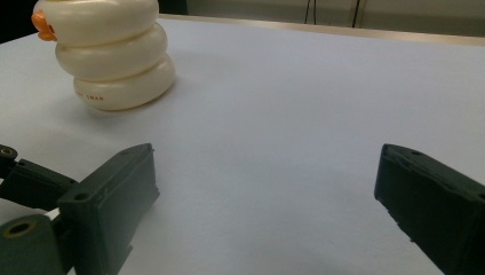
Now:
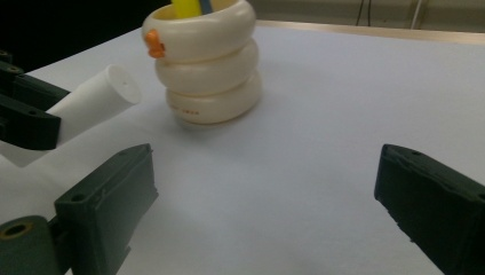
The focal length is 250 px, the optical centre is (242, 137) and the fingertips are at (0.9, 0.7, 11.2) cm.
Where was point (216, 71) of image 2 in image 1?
[120, 55]
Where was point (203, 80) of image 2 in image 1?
[103, 64]
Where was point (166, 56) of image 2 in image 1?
[58, 39]
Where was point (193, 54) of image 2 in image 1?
[90, 37]
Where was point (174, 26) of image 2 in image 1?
[66, 8]
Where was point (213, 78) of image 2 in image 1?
[114, 62]
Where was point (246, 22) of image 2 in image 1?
[148, 6]
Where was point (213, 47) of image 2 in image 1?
[110, 30]
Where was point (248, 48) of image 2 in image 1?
[154, 33]
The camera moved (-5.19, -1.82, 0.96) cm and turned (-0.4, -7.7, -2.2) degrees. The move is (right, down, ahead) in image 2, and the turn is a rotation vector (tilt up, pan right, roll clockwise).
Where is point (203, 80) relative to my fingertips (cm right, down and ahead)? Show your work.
In image 1: (103, 64)
Lens distortion: small
Corrected for the turn = (103, 64) rotated by (0.4, 7.7, 2.2) degrees = (147, 62)
Shift in x = 147 - 203 = -56 px
Pixels from centre = 147 - 242 = -95 px
Depth = (focal length * move right - pixels from centre * move ahead) / shift = (250 * (-5.19) - (-95) * 0.96) / (-56) = (-1297.5 - (-91.2)) / (-56) = -1206.3 / (-56) = 21.5 cm
Right of the camera = (x - centre x) * depth / focal length = (203 - 242) * 21.5 / 250 = -3.4 cm
Down from the camera = (y - centre y) * depth / focal length = (80 - 137) * 21.5 / 250 = -4.9 cm
From the fingertips = (right, down, depth) - fingertips = (-3.4, -4.9, 21.5) - (0.9, 0.7, 11.2) = (-4.3, -5.6, 10.3) cm
Is that point where the fingertips would close? no
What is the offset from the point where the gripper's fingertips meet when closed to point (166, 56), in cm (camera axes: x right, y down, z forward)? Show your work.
In image 1: (58, 39)
Lens distortion: small
Corrected for the turn = (58, 39) rotated by (0.4, 7.7, 2.2) degrees = (108, 39)
Shift in x = 108 - 166 = -58 px
Pixels from centre = 108 - 242 = -134 px
Depth = (focal length * move right - pixels from centre * move ahead) / shift = (250 * (-5.19) - (-134) * 0.96) / (-58) = (-1297.5 - (-128.64)) / (-58) = -1168.86 / (-58) = 20.2 cm
Right of the camera = (x - centre x) * depth / focal length = (166 - 242) * 20.2 / 250 = -6.1 cm
Down from the camera = (y - centre y) * depth / focal length = (56 - 137) * 20.2 / 250 = -6.5 cm
From the fingertips = (right, down, depth) - fingertips = (-6.1, -6.5, 20.2) - (0.9, 0.7, 11.2) = (-7.0, -7.2, 9.0) cm
Is that point where the fingertips would close? no
